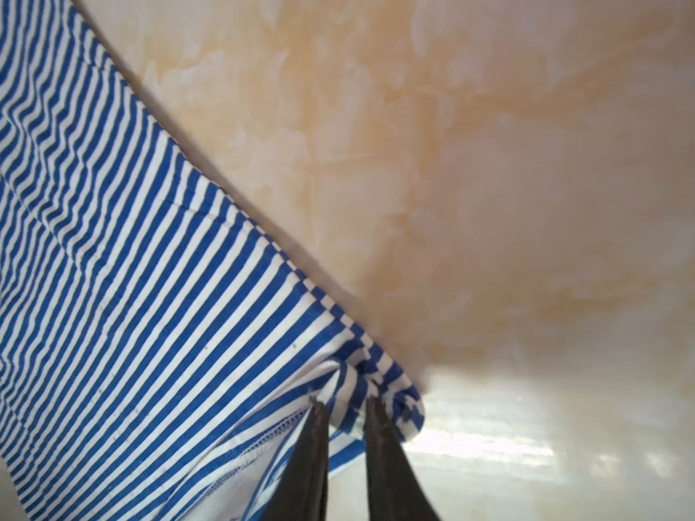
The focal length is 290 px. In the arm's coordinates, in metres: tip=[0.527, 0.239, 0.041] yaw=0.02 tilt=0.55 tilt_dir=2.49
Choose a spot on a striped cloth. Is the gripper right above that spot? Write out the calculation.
Striped cloth: pixel (141, 339)
Going straight down, the gripper lands at: (355, 397)
Offset right in the picture ≈ -0.134 m
Offset up in the picture ≈ -0.008 m (measured in the arm's xy plane; from this camera angle, the point appears above the landing spot)
Picture right, in the arm's axes = (cos(yaw), sin(yaw)) = (cos(0.02), sin(0.02)) = (1.000, 0.020)
Picture up, in the arm's axes = (-sin(yaw), cos(yaw)) = (-0.020, 1.000)
Move = offset right · picture right + offset up · picture up = -0.134 · (1.000, 0.020) + (-0.008) · (-0.020, 1.000) = (-0.134, -0.011) m
Goal = tip + move = (0.527, 0.239) + (-0.134, -0.011) = (0.393, 0.228) m
Length of the move = √((-0.134)² + (-0.011)²) = 0.134 m
Lined up (within 0.02 m)? 0.134 ≥ 0.02, so no
